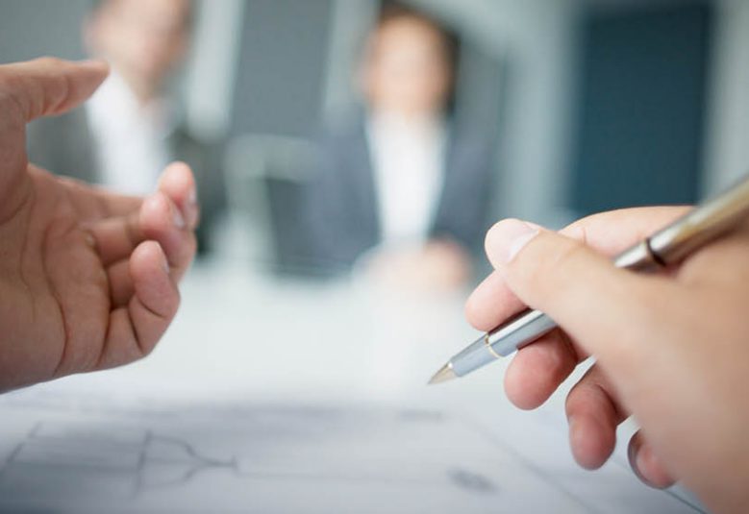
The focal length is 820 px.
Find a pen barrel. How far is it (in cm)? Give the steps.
Location: (503, 341)
Opposite edges: (452, 368), (548, 316)
Size in the image = sqrt((548 - 452)**2 + (368 - 316)**2) = 109 px
Actual size ~ 3.2 cm
Distance from the camera = focal length * actual size / size in the image = 820 * 3.2 / 109 = 24.1 cm
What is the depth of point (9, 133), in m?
0.240
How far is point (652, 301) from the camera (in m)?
0.207
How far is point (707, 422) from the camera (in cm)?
20.2
